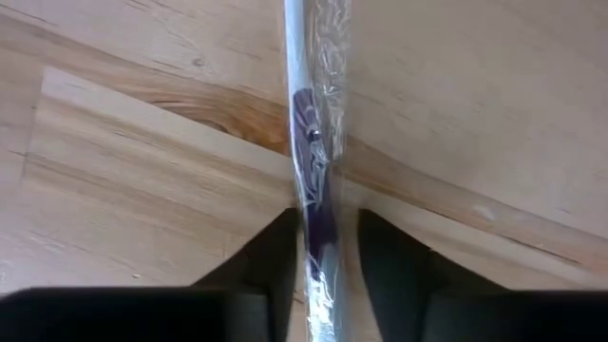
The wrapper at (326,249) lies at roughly 10 cm from the camera.
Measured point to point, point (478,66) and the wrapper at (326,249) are 8 cm apart.
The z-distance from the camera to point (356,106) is 10 cm.
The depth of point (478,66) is 10 cm.
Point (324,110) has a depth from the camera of 10 cm.
